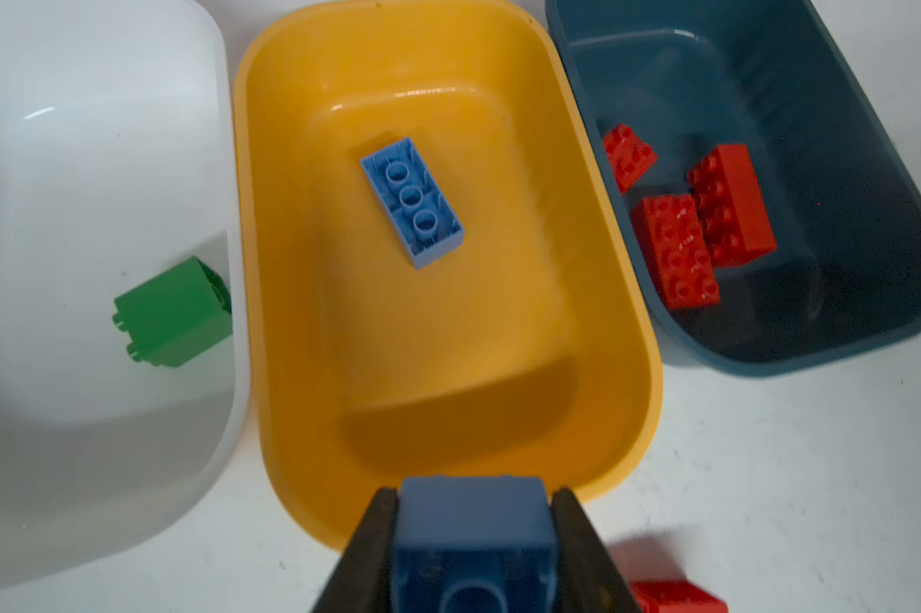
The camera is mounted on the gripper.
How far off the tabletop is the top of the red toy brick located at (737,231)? 3.4cm
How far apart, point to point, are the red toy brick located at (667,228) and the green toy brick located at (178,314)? 25.7cm
